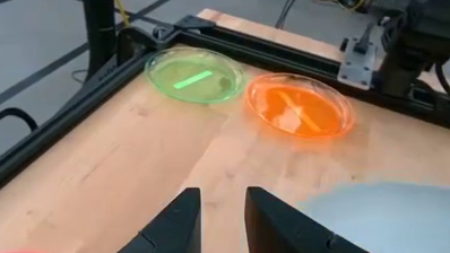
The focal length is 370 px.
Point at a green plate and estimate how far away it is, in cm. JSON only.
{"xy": [197, 76], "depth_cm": 57.3}
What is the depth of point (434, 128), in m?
0.535
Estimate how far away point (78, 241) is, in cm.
34.1
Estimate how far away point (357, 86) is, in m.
0.571
